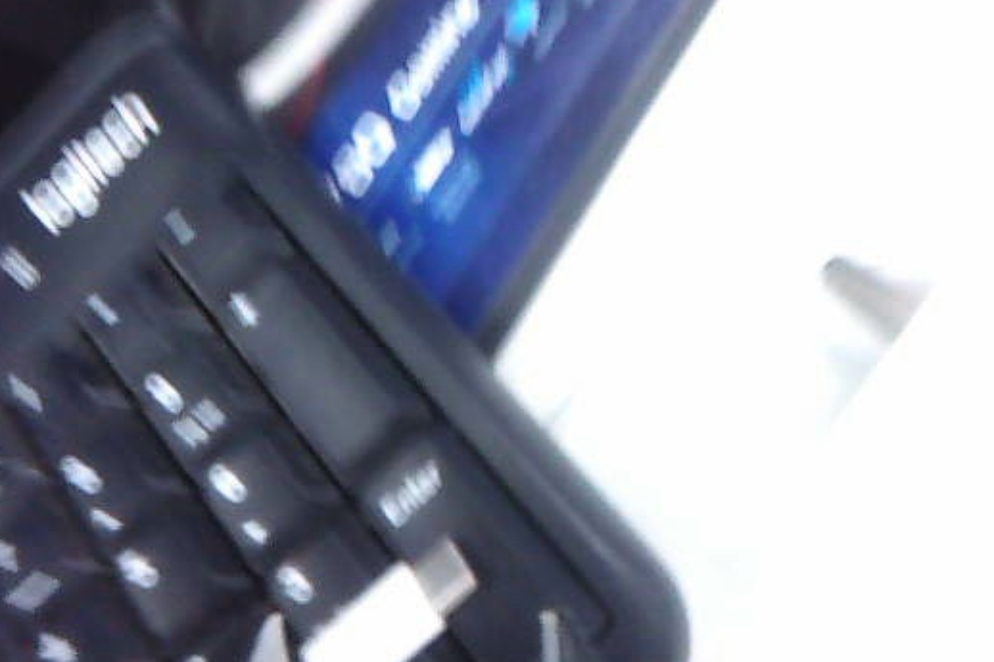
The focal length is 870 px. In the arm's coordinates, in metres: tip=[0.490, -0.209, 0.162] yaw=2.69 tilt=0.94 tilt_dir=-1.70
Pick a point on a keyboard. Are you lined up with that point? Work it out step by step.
Keyboard: pixel (167, 423)
Going straight down, the gripper lands at: (507, 621)
Gap right in the picture ≈ -0.055 m
Gap up in the picture ≈ 0.029 m
Picture right, in the arm's axes = (cos(yaw), sin(yaw)) = (cos(2.69), sin(2.69)) = (-0.900, 0.436)
Picture up, in the arm's axes = (-sin(yaw), cos(yaw)) = (-0.436, -0.900)
Move = gap right × picture right + gap up × picture up = -0.055 × (-0.900, 0.436) + 0.029 × (-0.436, -0.900) = (0.037, -0.050) m
New position = tip + move = (0.490, -0.209) + (0.037, -0.050) = (0.527, -0.259) m
Distance to move = √(0.037² + (-0.050)²) = 0.062 m
Lined up (within 0.02 m)? 0.062 ≥ 0.02, so no
